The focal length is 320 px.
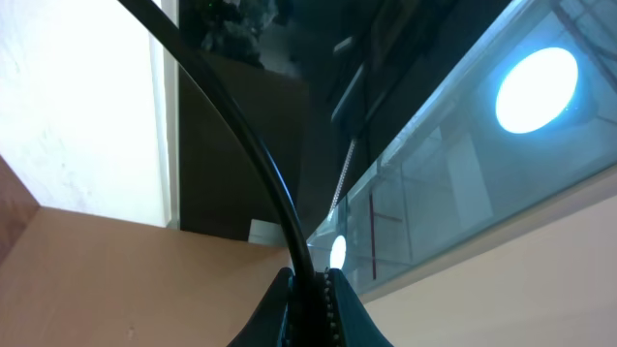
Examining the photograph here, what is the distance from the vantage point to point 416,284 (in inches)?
50.32

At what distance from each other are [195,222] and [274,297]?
3.350 feet

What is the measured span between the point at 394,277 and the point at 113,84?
4.386 feet

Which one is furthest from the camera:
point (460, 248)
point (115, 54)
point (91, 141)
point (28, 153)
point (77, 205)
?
point (460, 248)

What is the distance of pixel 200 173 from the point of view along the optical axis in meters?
0.905

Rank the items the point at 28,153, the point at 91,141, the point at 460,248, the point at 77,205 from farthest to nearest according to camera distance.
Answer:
the point at 460,248, the point at 77,205, the point at 28,153, the point at 91,141

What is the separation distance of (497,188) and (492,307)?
34.8 cm

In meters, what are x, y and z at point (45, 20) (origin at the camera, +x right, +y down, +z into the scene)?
(-0.368, -0.213, 0.439)

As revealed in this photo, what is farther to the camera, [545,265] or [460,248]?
[460,248]

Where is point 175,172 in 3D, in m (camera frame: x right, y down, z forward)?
(-0.330, -0.004, 0.784)

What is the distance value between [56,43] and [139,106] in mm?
142

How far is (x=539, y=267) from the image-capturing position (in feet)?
2.492

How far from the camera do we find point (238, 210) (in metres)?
1.030

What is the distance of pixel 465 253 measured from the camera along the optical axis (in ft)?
3.399

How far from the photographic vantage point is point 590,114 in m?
0.731

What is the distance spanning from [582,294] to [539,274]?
0.104 meters

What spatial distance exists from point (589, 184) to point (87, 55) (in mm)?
1003

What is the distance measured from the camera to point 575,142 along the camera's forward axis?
29.27 inches

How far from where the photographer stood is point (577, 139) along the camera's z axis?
744 mm

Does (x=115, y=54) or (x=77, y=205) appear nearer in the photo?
(x=115, y=54)

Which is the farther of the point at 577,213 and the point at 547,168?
the point at 547,168

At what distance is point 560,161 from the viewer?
0.769 meters

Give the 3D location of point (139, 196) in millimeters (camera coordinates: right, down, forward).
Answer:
(-452, 61, 845)
